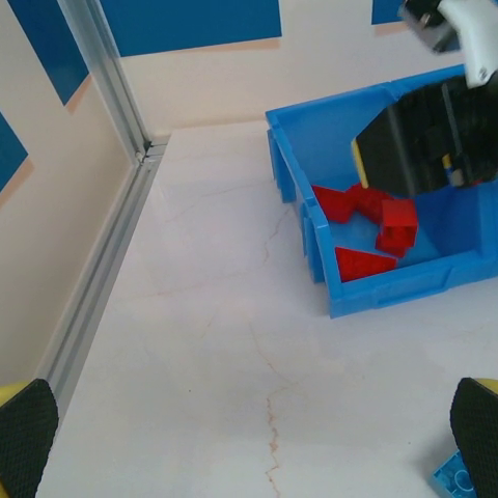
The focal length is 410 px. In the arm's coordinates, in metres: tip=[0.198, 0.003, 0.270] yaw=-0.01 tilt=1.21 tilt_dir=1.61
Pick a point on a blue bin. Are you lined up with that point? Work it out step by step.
Blue bin: pixel (465, 246)
Where the gripper would land if it went straight down: below the picture
Error right in the picture ≈ 0.174 m
Error up in the picture ≈ 0.224 m
Picture right, in the arm's axes = (cos(yaw), sin(yaw)) = (cos(-0.01), sin(-0.01)) = (1.000, -0.010)
Picture up, in the arm's axes = (-sin(yaw), cos(yaw)) = (0.010, 1.000)
Move = error right × picture right + error up × picture up = 0.174 × (1.000, -0.010) + 0.224 × (0.010, 1.000) = (0.176, 0.222) m
Target = tip + move = (0.198, 0.003) + (0.176, 0.222) = (0.374, 0.225) m
Length of the move = √(0.176² + 0.222²) = 0.283 m
Lined up (within 0.02 m)? 0.283 ≥ 0.02, so no
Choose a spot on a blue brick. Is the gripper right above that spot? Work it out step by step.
Blue brick: pixel (450, 477)
Where the gripper would land if it went straight down: below the picture
Error right in the picture ≈ 0.105 m
Error up in the picture ≈ 0.038 m
Picture right, in the arm's axes = (cos(yaw), sin(yaw)) = (cos(-0.01), sin(-0.01)) = (1.000, -0.010)
Picture up, in the arm's axes = (-sin(yaw), cos(yaw)) = (0.010, 1.000)
Move = error right × picture right + error up × picture up = 0.105 × (1.000, -0.010) + 0.038 × (0.010, 1.000) = (0.105, 0.037) m
Target = tip + move = (0.198, 0.003) + (0.105, 0.037) = (0.303, 0.040) m
Length of the move = √(0.105² + 0.037²) = 0.111 m
Lined up (within 0.02 m)? 0.111 ≥ 0.02, so no
